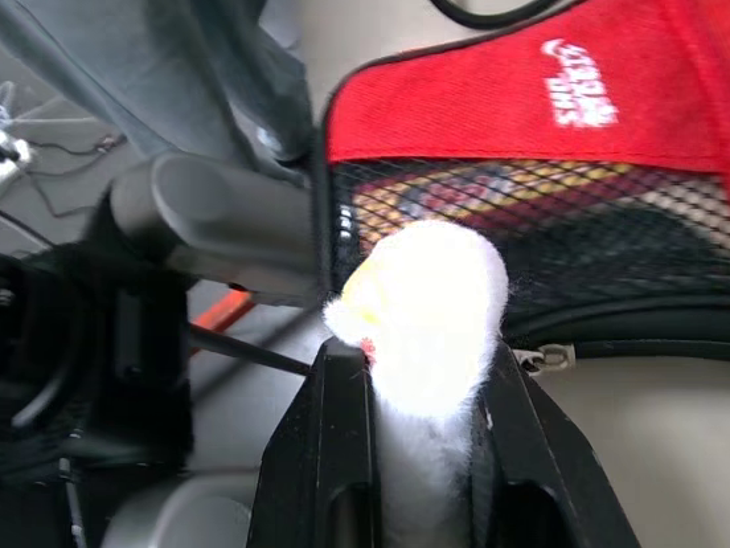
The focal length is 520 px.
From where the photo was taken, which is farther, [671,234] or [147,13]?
[147,13]

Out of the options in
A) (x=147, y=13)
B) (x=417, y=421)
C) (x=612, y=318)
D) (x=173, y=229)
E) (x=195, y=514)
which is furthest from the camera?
(x=147, y=13)

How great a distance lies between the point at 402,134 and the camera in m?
0.184

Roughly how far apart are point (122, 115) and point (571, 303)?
703mm

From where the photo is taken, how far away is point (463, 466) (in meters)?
0.070

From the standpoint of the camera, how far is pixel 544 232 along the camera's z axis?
6.41 inches

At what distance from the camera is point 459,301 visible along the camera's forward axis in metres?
0.075

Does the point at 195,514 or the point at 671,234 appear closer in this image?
the point at 671,234

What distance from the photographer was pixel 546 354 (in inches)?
6.13

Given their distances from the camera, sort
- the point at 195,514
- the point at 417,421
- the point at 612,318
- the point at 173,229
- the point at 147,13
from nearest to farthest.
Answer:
the point at 417,421 < the point at 612,318 < the point at 195,514 < the point at 173,229 < the point at 147,13

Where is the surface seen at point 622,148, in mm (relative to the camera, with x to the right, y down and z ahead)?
(81, -39, 167)

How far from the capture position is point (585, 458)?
64mm

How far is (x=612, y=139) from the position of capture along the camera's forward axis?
168mm

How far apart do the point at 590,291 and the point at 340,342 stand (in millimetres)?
100

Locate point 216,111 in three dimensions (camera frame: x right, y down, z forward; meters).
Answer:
(-0.215, -0.233, 0.751)

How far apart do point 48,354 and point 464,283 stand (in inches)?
8.16

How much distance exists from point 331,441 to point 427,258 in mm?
31

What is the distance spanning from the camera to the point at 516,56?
0.189 metres

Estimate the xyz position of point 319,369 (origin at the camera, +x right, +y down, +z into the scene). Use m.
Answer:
(-0.007, 0.014, 0.074)

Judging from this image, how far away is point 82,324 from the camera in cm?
23.4

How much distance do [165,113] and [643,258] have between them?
2.240ft

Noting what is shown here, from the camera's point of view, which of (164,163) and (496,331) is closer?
(496,331)
